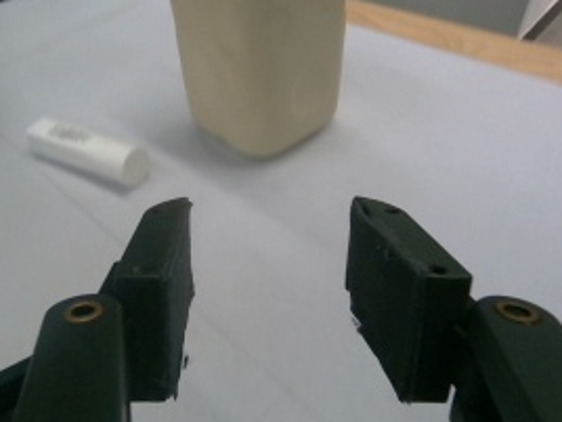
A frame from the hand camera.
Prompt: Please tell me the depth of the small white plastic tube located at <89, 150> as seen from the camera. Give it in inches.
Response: 10.4

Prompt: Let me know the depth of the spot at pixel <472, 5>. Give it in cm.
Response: 158.3

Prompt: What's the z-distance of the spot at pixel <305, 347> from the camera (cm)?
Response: 19.9

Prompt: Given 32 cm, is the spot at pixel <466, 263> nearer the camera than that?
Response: yes

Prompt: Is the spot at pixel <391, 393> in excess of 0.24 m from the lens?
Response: no

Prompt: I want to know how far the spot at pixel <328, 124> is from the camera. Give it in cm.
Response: 31.4

